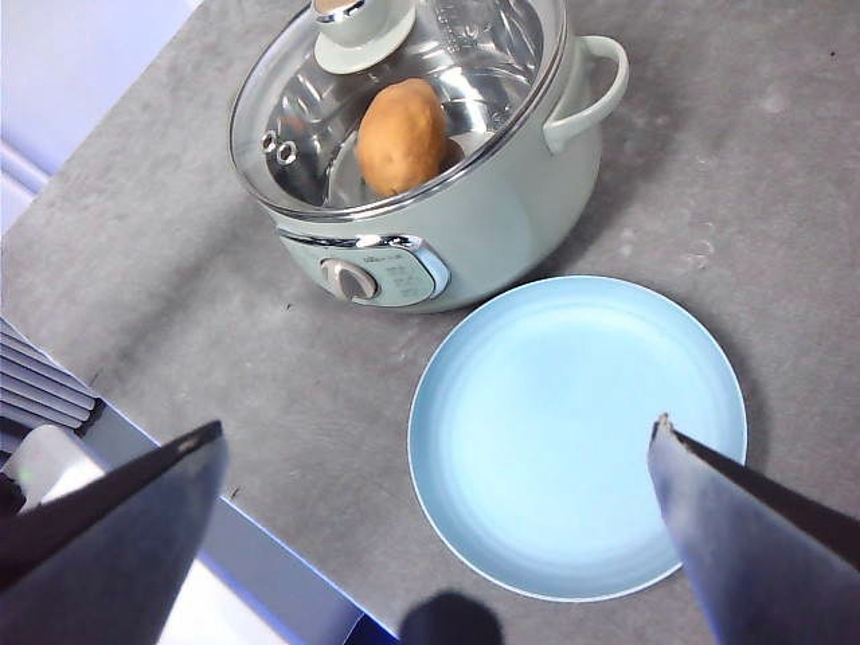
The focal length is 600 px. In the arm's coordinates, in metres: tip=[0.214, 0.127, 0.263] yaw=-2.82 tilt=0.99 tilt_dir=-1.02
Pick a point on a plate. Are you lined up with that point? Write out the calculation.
Plate: pixel (579, 430)
Where the gripper would land, going straight down: (579, 602)
Offset right in the image ≈ 0.010 m
Offset up in the image ≈ 0.098 m
Image right, in the arm's axes = (cos(yaw), sin(yaw)) = (cos(-2.82), sin(-2.82)) = (-0.949, -0.316)
Image up, in the arm's axes = (-sin(yaw), cos(yaw)) = (0.316, -0.949)
Move = offset right × image right + offset up × image up = 0.010 × (-0.949, -0.316) + 0.098 × (0.316, -0.949) = (0.021, -0.096) m
Goal = tip + move = (0.214, 0.127) + (0.021, -0.096) = (0.235, 0.031) m
Length of the move = √(0.021² + (-0.096)²) = 0.098 m
Lined up (within 0.02 m)? 0.098 ≥ 0.02, so no
